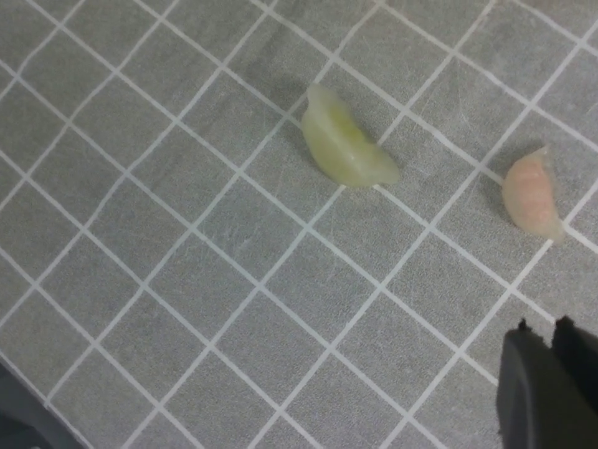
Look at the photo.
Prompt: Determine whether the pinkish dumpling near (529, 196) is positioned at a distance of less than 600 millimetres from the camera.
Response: Yes

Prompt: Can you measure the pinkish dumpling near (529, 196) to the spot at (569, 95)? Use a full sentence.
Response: The distance of the pinkish dumpling near (529, 196) from the spot at (569, 95) is about 63 millimetres.

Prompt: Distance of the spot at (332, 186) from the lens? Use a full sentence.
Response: From the viewpoint of this photo, the spot at (332, 186) is 294 millimetres away.

